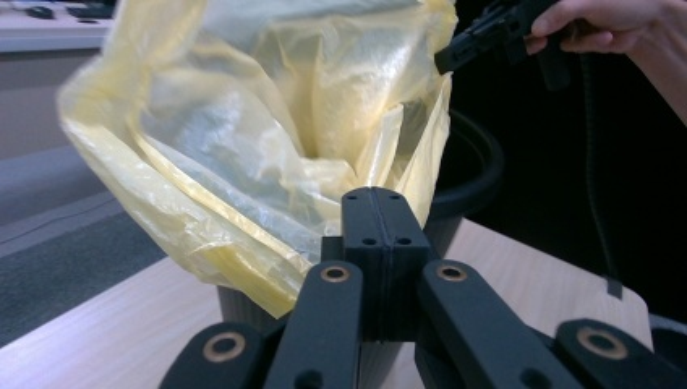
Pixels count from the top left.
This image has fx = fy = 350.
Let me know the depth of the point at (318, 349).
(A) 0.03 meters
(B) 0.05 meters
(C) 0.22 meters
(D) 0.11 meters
B

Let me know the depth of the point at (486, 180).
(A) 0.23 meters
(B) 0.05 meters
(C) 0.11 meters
A

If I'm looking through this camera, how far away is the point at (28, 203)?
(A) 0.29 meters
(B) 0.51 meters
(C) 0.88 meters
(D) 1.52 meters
D

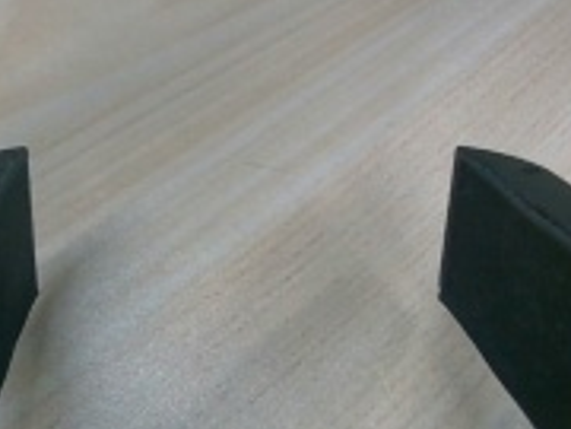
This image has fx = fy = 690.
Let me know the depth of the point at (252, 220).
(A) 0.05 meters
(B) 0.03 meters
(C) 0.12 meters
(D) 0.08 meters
C

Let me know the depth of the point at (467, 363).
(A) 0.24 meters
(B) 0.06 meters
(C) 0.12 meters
C

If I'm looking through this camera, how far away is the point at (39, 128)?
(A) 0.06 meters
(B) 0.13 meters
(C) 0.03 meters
B

